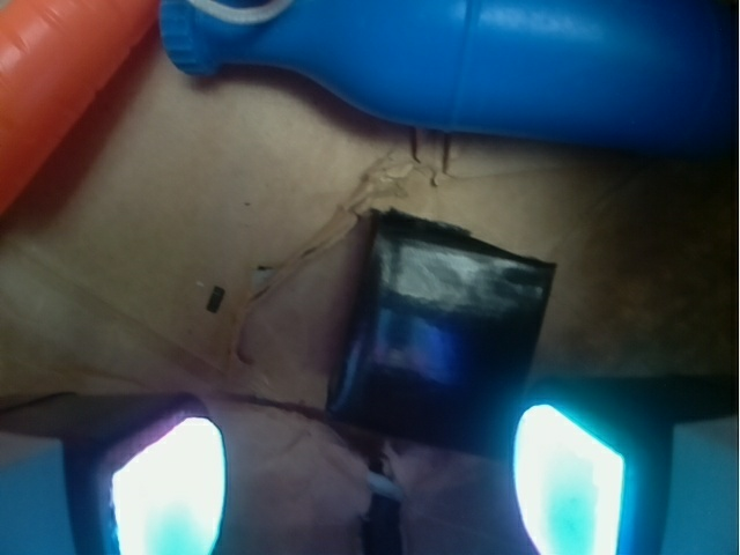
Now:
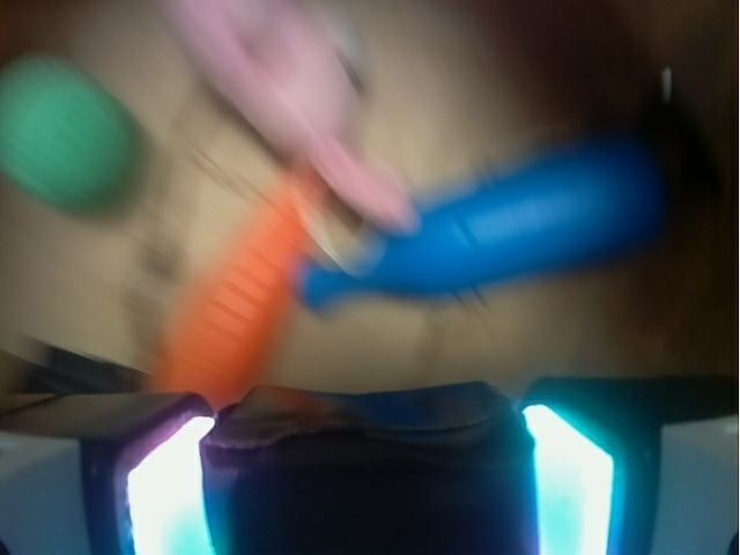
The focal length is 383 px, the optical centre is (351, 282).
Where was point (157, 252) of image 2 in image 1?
out of view
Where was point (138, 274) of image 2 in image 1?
out of view
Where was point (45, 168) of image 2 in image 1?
out of view
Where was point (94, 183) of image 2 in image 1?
out of view
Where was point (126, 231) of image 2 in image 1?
out of view
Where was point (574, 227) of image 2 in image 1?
[645, 86]
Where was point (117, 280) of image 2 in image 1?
out of view
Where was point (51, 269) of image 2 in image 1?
out of view
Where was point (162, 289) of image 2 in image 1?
out of view
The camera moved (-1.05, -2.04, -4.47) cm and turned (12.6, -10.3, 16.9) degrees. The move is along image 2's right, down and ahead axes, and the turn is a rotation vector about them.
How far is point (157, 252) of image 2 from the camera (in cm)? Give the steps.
In image 1: out of view, so can't triangulate
Depth ≈ 13.6 cm
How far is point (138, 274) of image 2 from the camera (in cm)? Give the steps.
In image 1: out of view, so can't triangulate
Depth ≈ 13.6 cm
